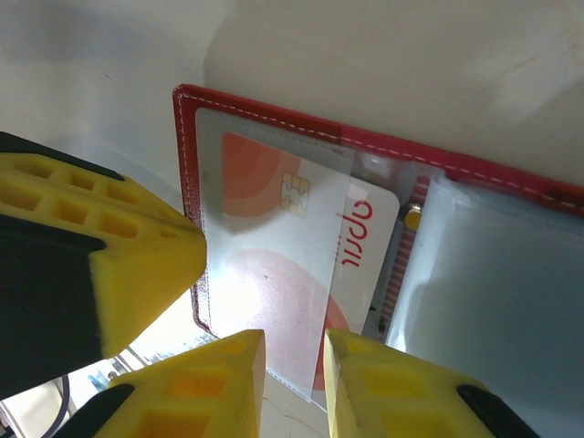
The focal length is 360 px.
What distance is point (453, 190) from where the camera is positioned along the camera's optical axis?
71 mm

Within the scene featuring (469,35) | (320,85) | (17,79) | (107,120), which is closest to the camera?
(469,35)

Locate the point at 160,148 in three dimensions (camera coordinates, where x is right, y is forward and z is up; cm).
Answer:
(-5.0, 13.7, 2.7)

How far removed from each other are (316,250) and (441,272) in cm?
3.5

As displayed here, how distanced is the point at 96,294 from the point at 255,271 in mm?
49

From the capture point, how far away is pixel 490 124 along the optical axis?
0.067 metres

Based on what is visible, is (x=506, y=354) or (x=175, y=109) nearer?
(x=506, y=354)

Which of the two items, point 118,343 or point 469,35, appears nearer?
point 469,35

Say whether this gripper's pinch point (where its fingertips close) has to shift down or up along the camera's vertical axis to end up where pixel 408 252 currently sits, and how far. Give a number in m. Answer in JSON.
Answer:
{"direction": "up", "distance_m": 0.026}

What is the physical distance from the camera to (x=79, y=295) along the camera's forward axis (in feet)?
0.284

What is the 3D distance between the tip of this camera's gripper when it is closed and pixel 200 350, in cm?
2.7

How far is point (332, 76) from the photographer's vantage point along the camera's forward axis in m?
0.083

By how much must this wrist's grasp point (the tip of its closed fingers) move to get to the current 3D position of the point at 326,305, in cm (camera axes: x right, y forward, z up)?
(0.9, 1.3, 0.8)

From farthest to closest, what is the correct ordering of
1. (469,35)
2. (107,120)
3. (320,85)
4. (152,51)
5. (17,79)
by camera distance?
(17,79), (107,120), (152,51), (320,85), (469,35)

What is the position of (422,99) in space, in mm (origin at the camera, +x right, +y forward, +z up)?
(27, 73, 24)

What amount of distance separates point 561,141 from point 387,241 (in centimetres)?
3.9

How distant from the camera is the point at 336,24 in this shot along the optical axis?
0.255 ft

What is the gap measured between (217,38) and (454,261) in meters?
0.084

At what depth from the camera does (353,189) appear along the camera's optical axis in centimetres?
8.6

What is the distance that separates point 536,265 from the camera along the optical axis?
0.214 ft

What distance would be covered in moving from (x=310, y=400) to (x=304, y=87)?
109 millimetres

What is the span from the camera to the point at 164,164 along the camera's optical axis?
0.458 ft

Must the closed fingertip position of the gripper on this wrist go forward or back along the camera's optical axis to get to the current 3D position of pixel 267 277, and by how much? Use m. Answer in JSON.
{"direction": "forward", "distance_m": 0.025}

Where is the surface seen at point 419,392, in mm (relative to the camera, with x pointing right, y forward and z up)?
(24, 67, -33)

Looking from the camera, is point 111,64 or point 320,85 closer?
point 320,85

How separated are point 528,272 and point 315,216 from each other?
0.049m

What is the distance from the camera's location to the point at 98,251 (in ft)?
0.279
